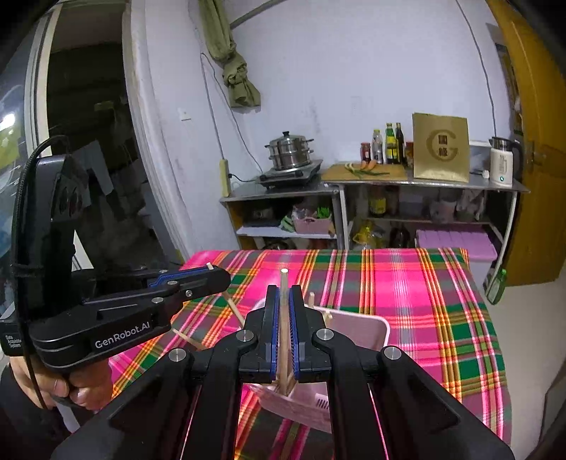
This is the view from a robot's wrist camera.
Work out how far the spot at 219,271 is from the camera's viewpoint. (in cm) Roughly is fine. It's roughly 16cm from the lens.
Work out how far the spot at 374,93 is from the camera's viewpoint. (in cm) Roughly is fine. It's roughly 106cm from the lens.
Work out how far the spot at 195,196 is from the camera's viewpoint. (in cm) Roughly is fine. It's roughly 117cm from the lens.
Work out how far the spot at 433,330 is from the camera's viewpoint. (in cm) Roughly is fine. It's roughly 27cm from the lens.
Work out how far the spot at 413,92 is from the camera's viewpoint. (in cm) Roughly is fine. It's roughly 94cm from the lens.
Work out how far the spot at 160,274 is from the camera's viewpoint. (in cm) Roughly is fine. It's roughly 15cm from the lens.
